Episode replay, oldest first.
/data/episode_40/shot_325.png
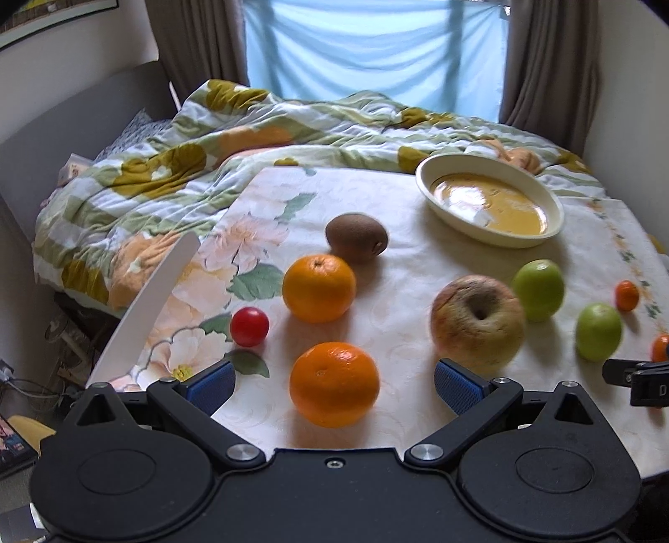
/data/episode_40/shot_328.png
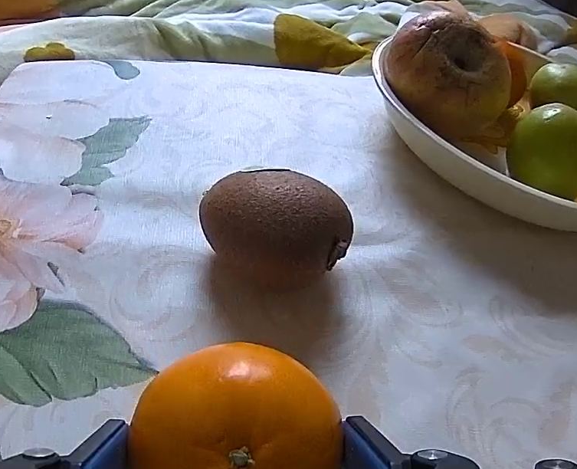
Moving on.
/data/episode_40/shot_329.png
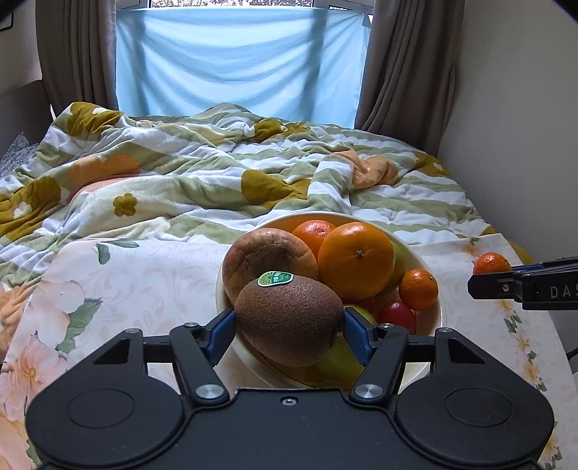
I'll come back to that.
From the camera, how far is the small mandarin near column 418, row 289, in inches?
8.2 inches.
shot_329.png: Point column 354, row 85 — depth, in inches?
47.0 inches.
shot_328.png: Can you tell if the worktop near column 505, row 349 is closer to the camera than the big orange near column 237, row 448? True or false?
False.
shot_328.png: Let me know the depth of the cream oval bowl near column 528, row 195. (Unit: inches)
10.0 inches.
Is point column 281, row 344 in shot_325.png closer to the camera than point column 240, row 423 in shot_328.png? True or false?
False.
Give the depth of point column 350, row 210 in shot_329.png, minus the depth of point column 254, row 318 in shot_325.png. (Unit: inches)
16.6 inches.
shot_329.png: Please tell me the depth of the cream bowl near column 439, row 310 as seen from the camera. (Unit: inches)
8.1 inches.
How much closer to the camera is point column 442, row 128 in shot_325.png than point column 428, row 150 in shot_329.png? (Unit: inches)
7.9 inches.
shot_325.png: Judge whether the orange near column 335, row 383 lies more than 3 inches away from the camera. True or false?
True.
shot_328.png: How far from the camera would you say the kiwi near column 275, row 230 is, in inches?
8.3 inches.
